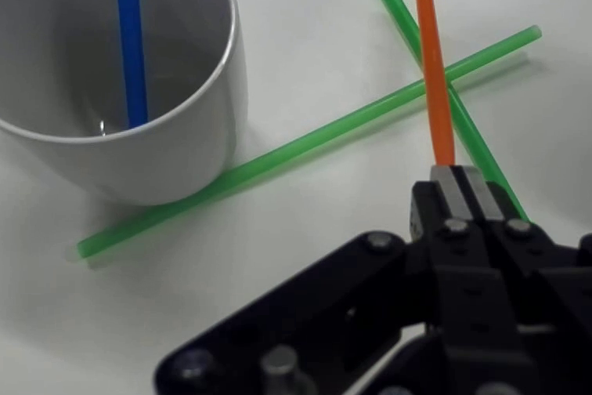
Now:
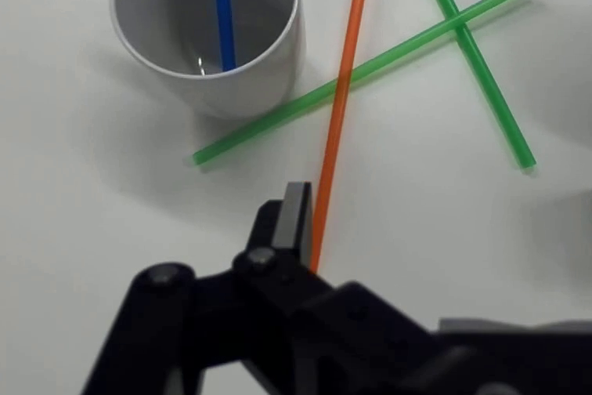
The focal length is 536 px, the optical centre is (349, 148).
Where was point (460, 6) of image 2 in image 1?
[444, 63]
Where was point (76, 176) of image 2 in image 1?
out of view
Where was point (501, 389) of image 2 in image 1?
on the gripper
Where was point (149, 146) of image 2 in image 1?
[20, 243]
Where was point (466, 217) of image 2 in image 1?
hidden
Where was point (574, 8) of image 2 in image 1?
[575, 66]
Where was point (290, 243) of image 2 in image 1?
on the gripper
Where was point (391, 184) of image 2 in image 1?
hidden
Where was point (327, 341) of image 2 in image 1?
on the gripper
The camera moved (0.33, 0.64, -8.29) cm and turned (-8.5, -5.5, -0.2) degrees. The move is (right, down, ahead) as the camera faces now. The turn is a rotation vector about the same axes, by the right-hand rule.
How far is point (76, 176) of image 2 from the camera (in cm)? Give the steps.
In image 1: out of view, so can't triangulate
Depth by eye ~ 33.7 cm
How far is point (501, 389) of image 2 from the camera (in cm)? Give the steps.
In image 1: it moves with the camera, so can't triangulate
Depth by eye ~ 7.1 cm
